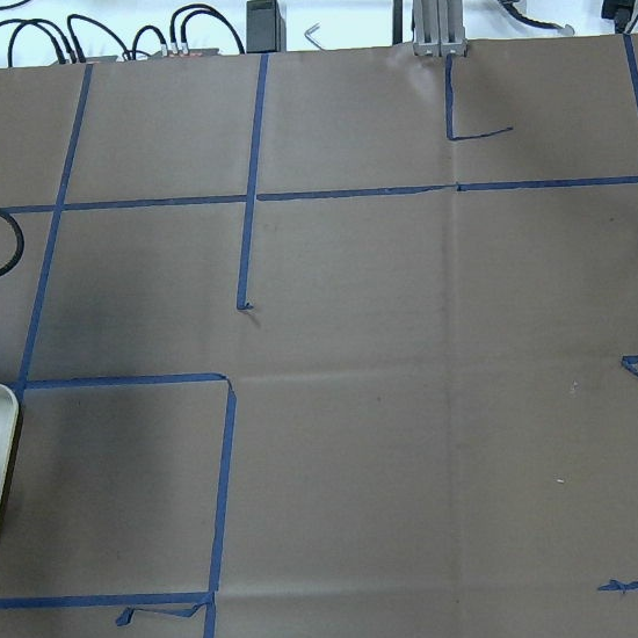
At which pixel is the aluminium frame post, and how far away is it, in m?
(437, 28), 1.029 m
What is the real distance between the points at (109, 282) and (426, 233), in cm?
37.7
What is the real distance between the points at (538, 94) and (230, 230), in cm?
42.7
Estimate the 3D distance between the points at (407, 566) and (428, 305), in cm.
29.4
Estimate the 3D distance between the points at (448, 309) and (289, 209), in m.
0.241
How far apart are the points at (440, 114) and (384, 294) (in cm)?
27.0
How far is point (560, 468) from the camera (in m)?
0.832
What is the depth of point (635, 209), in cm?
95.2
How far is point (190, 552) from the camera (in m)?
0.817
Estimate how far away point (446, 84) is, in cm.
104.7
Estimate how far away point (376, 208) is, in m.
0.977
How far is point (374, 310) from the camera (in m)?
0.919
